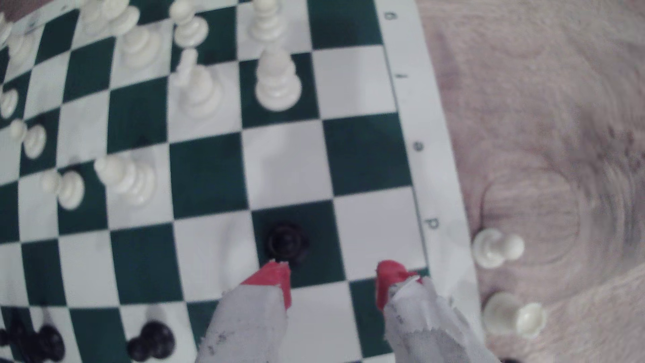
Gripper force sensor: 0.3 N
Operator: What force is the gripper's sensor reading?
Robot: 0.3 N
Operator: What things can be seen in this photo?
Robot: There are white and black chess pieces, a green and white chessboard, a wood-grain surface and two gripper fingers with red tips.
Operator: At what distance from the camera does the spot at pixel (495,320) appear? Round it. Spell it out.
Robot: seventeen centimetres
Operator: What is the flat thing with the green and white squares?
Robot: A chessboard
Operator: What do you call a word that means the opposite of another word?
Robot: A word that means the opposite of another is called an antonym.
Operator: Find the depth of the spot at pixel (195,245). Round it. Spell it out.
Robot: eighteen centimetres
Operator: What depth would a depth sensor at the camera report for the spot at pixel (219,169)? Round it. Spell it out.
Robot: eighteen centimetres
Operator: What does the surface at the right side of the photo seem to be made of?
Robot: Wood, or something that looks like it
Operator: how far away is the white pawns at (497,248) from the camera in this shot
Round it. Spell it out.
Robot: seventeen centimetres
